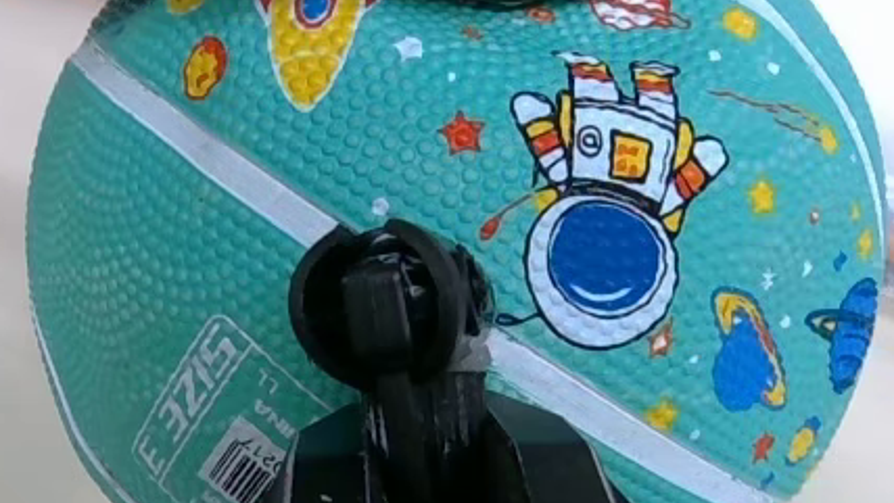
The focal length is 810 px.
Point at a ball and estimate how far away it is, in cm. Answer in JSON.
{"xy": [646, 149], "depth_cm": 10.8}
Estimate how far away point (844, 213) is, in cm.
12.0
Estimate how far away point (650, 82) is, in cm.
10.9
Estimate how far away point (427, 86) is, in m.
0.106
